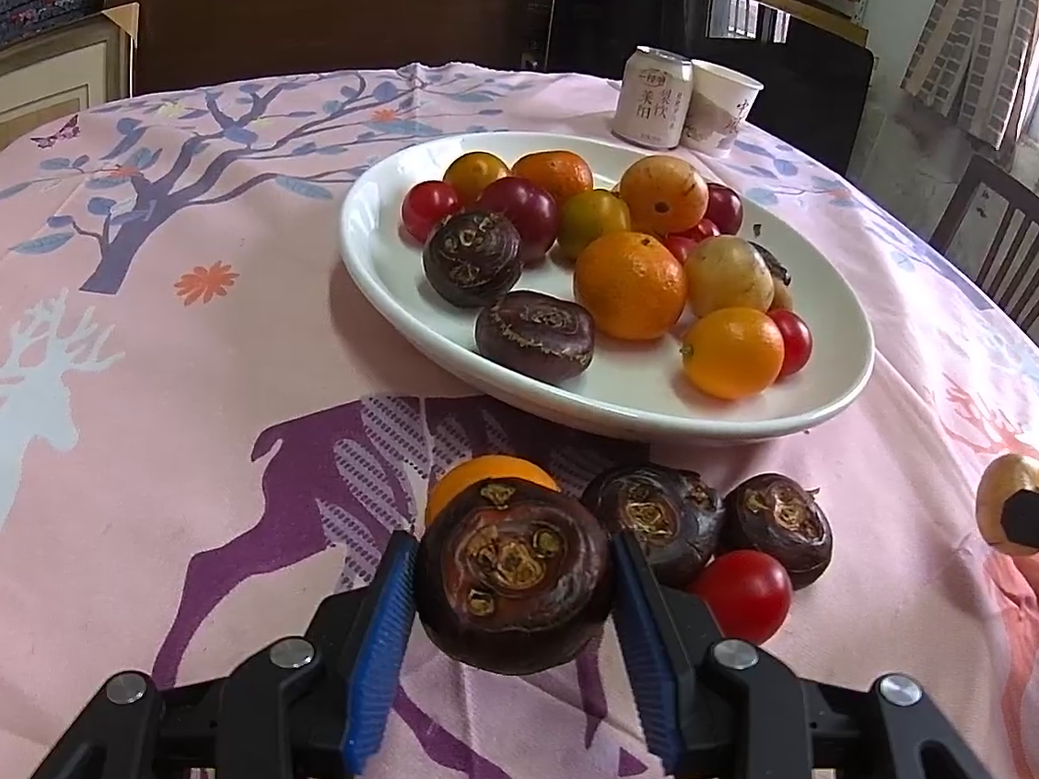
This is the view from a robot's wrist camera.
With view-space z negative in front of the camera, would the paper cup or the red cherry tomato at pixel x=747, y=592 have a z of smaller magnitude? Answer the paper cup or the red cherry tomato at pixel x=747, y=592.
the red cherry tomato
Should a gripper that must stay clear of the dark purple fruit at pixel x=511, y=563 avoid moving left from the red cherry tomato at pixel x=747, y=592, as seen by the camera?
yes
If a level laser beam moves upward across the image from its bottom, which of the dark purple fruit at pixel x=511, y=563 or the paper cup does it cross first?
the dark purple fruit
Nudging the paper cup so it sits nearer the image's vertical centre line means moving it which way, right or left?
left
Nudge the red cherry tomato at pixel x=747, y=592 a little rightward in the picture: are the dark purple fruit at pixel x=511, y=563 and the red cherry tomato at pixel x=747, y=592 then further apart or closer together?
further apart
If the photo were rotated 180 degrees, which side would the paper cup end up on, right or left?
left
